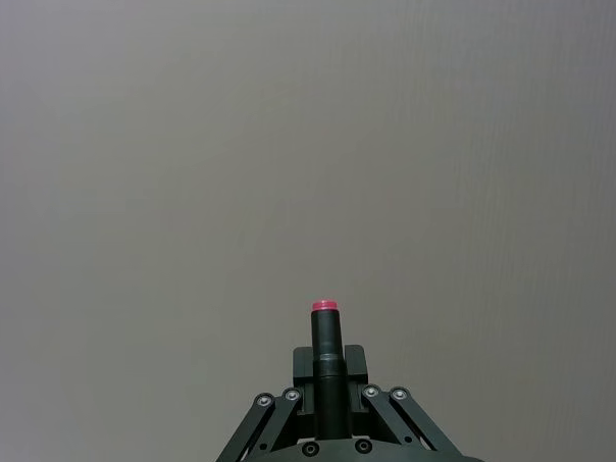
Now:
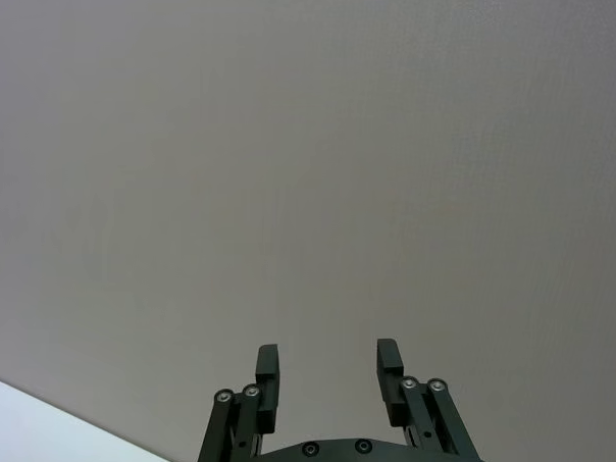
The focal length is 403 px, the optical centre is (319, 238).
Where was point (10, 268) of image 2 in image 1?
[23, 397]
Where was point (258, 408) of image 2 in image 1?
on the gripper
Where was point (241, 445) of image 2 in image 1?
on the gripper
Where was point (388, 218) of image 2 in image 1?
hidden
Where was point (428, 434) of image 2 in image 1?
on the gripper
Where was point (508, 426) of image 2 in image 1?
out of view
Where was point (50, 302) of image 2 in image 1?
[57, 434]
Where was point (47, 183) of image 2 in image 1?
[60, 323]
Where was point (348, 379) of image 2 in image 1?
out of view
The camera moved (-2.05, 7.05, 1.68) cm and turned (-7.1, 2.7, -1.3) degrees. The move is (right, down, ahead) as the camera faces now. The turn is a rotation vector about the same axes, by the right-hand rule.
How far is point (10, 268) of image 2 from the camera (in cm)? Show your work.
Same point in image 1: (23, 397)
Lens distortion: small
Without the rotation = (23, 397) rotated by (7.1, -2.7, 1.3) degrees = (2, 339)
Parallax in y = 339 − 268 = 71 px
Pixels from centre = 339 − 238 = 101 px
Depth = (focal length × move down − pixels from centre × move ahead) / parallax = (403 × 7.05 − 101 × 1.68) / 71 = (2841.15 − 169.68) / 71 = 2671.47 / 71 = 37.6 cm
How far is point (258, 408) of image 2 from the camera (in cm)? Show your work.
Same point in image 1: it moves with the camera, so can't triangulate
Depth ≈ 13.0 cm
